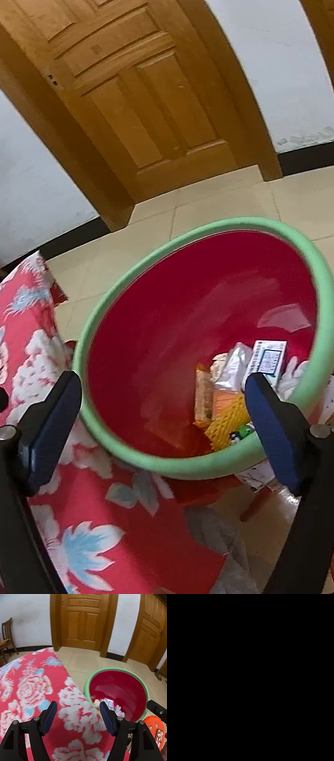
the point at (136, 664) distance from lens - 1.420 metres
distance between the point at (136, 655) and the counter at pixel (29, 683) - 1.888 metres
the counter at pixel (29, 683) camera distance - 0.197 metres
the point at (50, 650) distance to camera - 0.343 metres
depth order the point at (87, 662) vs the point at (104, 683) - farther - the point at (87, 662)
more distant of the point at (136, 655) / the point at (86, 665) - the point at (136, 655)
